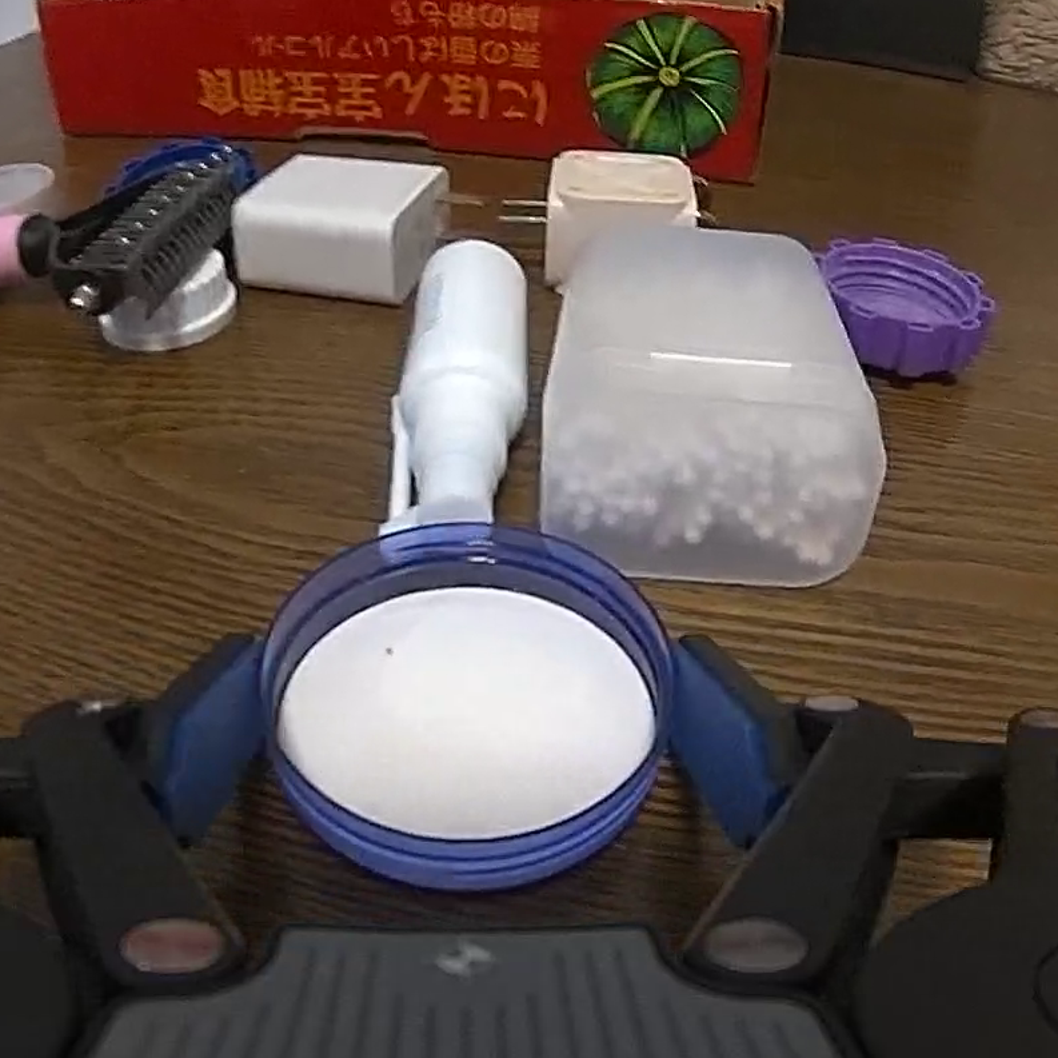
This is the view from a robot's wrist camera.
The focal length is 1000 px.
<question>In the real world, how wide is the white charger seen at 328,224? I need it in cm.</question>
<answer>6.4 cm</answer>
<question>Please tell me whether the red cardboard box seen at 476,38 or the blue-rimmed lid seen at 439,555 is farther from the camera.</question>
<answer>The red cardboard box</answer>
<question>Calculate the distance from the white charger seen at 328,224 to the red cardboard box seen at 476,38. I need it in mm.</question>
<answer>133 mm</answer>
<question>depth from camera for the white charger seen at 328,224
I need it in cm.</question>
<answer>27.2 cm</answer>
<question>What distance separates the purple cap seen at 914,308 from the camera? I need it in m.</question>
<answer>0.254 m</answer>
